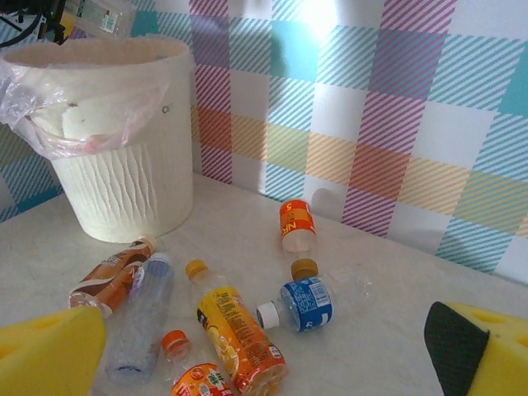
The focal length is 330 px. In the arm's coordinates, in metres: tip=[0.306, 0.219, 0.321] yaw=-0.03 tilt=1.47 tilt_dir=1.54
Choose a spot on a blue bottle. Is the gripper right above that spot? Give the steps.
Blue bottle: at (305, 304)
Spot straight below the gripper: below the picture
Gap right in the picture ≈ 0.060 m
Gap up in the picture ≈ 0.214 m
Picture right, in the arm's axes = (cos(yaw), sin(yaw)) = (cos(-0.03), sin(-0.03)) = (1.000, -0.030)
Picture up, in the arm's axes = (-sin(yaw), cos(yaw)) = (0.030, 1.000)
Move = gap right × picture right + gap up × picture up = 0.060 × (1.000, -0.030) + 0.214 × (0.030, 1.000) = (0.066, 0.212) m
New position = tip + move = (0.306, 0.219) + (0.066, 0.212) = (0.372, 0.431) m
Length of the move = √(0.066² + 0.212²) = 0.222 m
Lined up (within 0.02 m)? 0.222 ≥ 0.02, so no
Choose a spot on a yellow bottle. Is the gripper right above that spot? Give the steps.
Yellow bottle: at (240, 334)
Spot straight below the gripper: below the picture
Gap right in the picture ≈ -0.019 m
Gap up in the picture ≈ 0.168 m
Picture right, in the arm's axes = (cos(yaw), sin(yaw)) = (cos(-0.03), sin(-0.03)) = (1.000, -0.030)
Picture up, in the arm's axes = (-sin(yaw), cos(yaw)) = (0.030, 1.000)
Move = gap right × picture right + gap up × picture up = -0.019 × (1.000, -0.030) + 0.168 × (0.030, 1.000) = (-0.014, 0.169) m
New position = tip + move = (0.306, 0.219) + (-0.014, 0.169) = (0.292, 0.388) m
Length of the move = √((-0.014)² + 0.169²) = 0.170 m
Lined up (within 0.02 m)? 0.170 ≥ 0.02, so no
